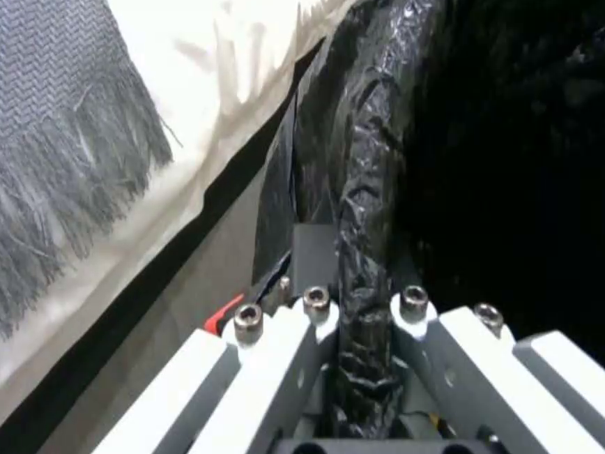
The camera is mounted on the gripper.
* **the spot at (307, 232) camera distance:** 0.118 m
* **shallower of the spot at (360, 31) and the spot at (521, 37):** the spot at (360, 31)
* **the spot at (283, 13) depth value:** 0.588 m
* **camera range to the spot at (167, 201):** 0.431 m
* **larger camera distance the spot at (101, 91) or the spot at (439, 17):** the spot at (101, 91)
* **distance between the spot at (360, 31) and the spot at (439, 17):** 0.027 m
